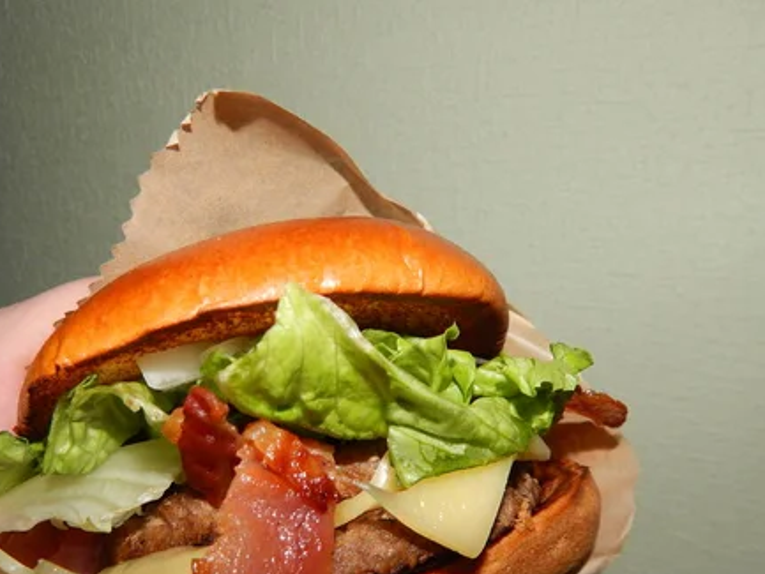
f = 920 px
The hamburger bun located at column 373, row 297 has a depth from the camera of 0.157 metres.
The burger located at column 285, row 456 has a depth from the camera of 0.162 metres.
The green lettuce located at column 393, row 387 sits 0.163 metres from the camera.
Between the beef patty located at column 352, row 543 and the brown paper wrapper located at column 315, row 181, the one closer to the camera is the beef patty.
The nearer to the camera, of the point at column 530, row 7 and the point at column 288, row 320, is the point at column 288, row 320.
